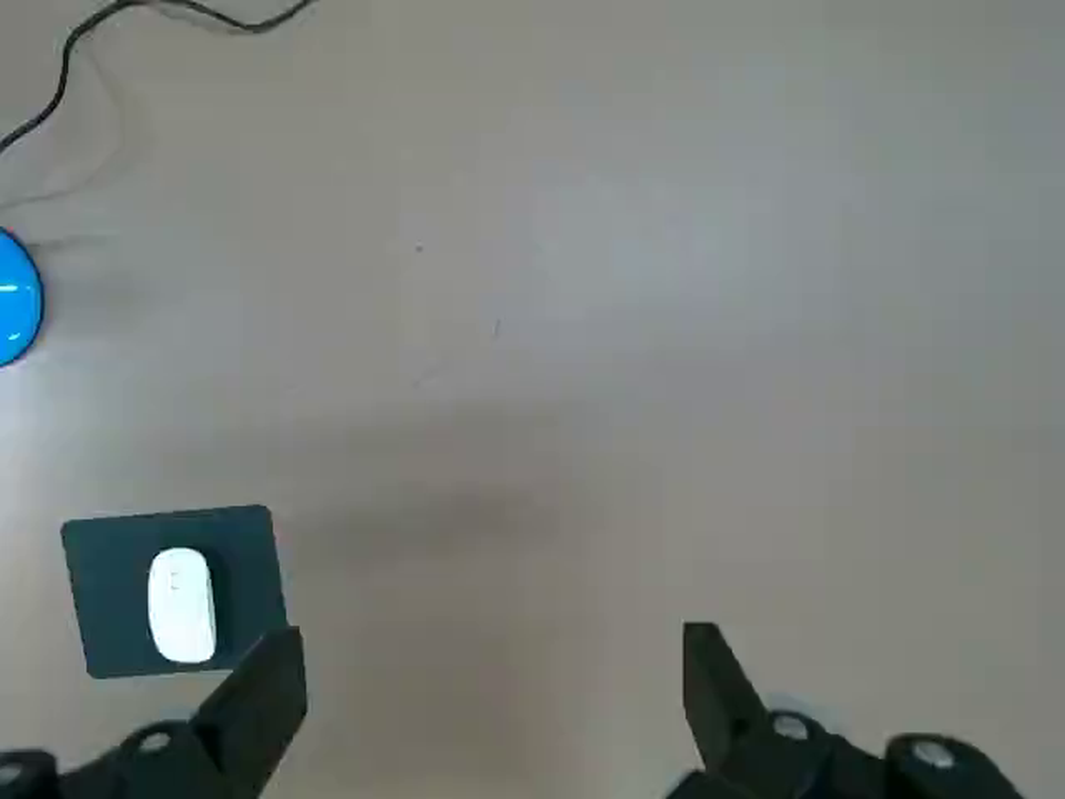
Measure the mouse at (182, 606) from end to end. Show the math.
Actual size ≈ 11.1 cm
Endpoints: (182, 548), (182, 663)
Size in pixels = 663 - 548 = 115 px
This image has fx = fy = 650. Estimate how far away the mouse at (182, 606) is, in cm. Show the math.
Depth = focal length * actual size / size in pixels = 650 * 11.1 / 115 = 62.7 cm
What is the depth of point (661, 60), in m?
0.55
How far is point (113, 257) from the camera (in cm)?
58.7
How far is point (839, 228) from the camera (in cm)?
56.7
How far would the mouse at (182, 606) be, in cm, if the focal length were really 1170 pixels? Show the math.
Depth = focal length * actual size / size in pixels = 1170 * 11.1 / 115 = 112.9 cm
